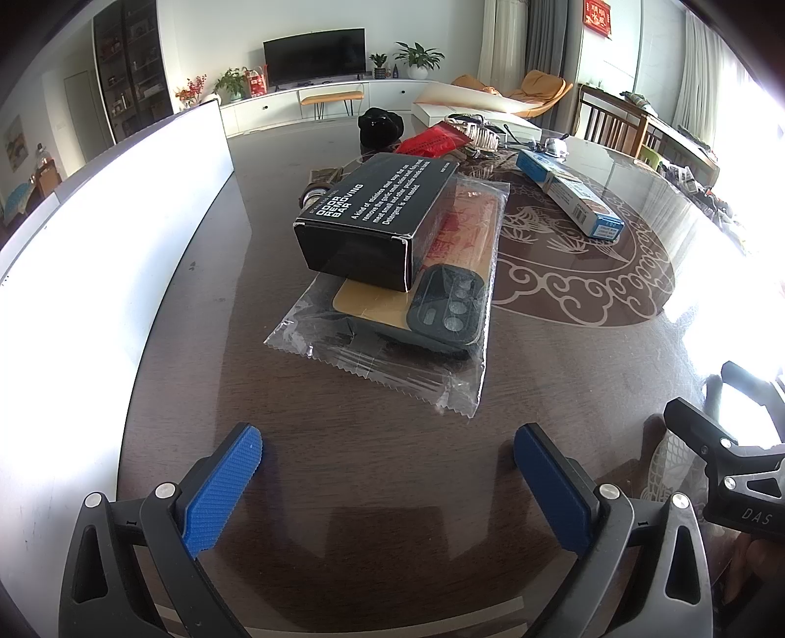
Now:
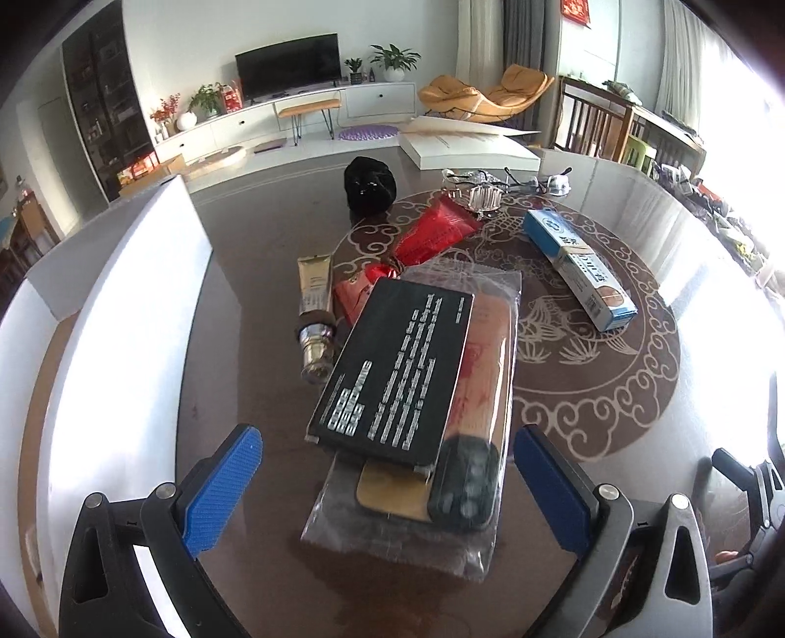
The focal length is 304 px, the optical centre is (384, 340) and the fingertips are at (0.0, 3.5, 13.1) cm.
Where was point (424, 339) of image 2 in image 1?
[411, 176]
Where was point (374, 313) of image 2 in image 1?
[369, 167]
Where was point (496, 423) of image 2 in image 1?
[481, 261]
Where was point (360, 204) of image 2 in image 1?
[371, 139]
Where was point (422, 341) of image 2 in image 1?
[409, 177]
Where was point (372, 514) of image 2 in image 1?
[343, 317]
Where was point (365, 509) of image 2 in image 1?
[337, 313]
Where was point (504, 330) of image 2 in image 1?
[490, 207]
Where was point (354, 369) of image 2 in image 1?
[346, 188]
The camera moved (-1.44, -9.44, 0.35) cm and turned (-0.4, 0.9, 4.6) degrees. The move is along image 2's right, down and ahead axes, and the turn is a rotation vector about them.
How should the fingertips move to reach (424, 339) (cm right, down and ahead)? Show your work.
Same point in image 1: (411, 176)
Lens distortion: too large to triangulate
Estimated depth ≈ 15.0 cm
Right of the camera = (x − centre x) × depth / focal length = (424 − 384) × 15.0 / 304 = 2.0 cm
Down from the camera = (y − centre y) × depth / focal length = (339 − 340) × 15.0 / 304 = 0.0 cm
Offset = (right, down, depth) − fingertips = (2.0, 0.0, 15.0) − (0.0, 3.5, 13.1) = (2.0, -3.5, 1.9) cm
Is that point where the fingertips would close? no
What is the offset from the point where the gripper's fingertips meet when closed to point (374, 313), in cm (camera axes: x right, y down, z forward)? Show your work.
Same point in image 1: (369, 167)
Lens distortion: too large to triangulate
Estimated depth ≈ 16.2 cm
Right of the camera = (x − centre x) × depth / focal length = (374 − 384) × 16.2 / 304 = -0.5 cm
Down from the camera = (y − centre y) × depth / focal length = (313 − 340) × 16.2 / 304 = -1.4 cm
Offset = (right, down, depth) − fingertips = (-0.5, -1.4, 16.2) − (0.0, 3.5, 13.1) = (-0.5, -4.9, 3.1) cm
Is that point where the fingertips would close? no
